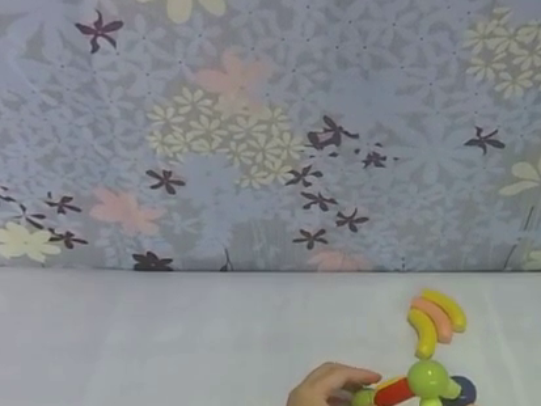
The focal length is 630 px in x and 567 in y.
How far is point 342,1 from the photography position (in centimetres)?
49.6

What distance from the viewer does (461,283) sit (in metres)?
0.752

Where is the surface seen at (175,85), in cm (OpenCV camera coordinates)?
(-8.4, -11.8, 58.6)

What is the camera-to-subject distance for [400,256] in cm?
75.0

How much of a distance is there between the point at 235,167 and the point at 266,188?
45 mm

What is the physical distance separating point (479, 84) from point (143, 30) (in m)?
0.296

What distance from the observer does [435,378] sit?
20.61 inches

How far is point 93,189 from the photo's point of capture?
711 millimetres

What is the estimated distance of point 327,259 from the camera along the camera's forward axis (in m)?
0.772

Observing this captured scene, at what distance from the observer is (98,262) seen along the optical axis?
0.818 m

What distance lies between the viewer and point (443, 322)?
67.5cm

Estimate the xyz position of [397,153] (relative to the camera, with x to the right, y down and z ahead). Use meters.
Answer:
(0.128, -0.055, 0.621)

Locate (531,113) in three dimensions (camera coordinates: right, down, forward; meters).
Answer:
(0.249, -0.095, 0.574)

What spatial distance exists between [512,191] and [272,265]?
305mm

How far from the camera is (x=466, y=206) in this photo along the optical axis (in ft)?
2.194
